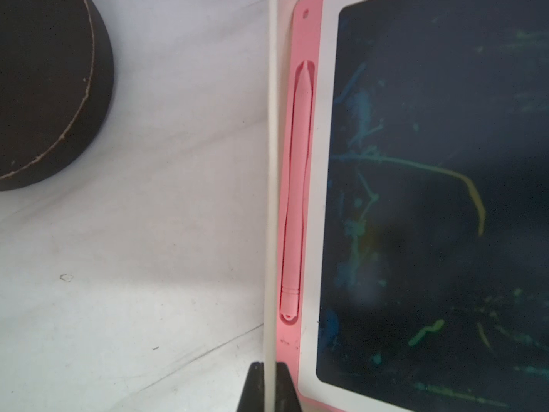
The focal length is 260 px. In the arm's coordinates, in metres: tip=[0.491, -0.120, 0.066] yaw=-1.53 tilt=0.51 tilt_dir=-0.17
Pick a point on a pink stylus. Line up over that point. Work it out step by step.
Pink stylus: pixel (303, 92)
Going straight down, the gripper lands at: (254, 328)
Offset right in the picture ≈ 0.020 m
Offset up in the picture ≈ 0.109 m
Picture right, in the arm's axes = (cos(yaw), sin(yaw)) = (cos(-1.53), sin(-1.53)) = (0.041, -0.999)
Picture up, in the arm's axes = (-sin(yaw), cos(yaw)) = (0.999, 0.041)
Move = offset right × picture right + offset up × picture up = 0.020 × (0.041, -0.999) + 0.109 × (0.999, 0.041) = (0.110, -0.016) m
New position = tip + move = (0.491, -0.120) + (0.110, -0.016) = (0.601, -0.136) m
Distance to move = √(0.110² + (-0.016)²) = 0.111 m
Lined up before the move (within 0.02 m)? 0.111 ≥ 0.02, so no
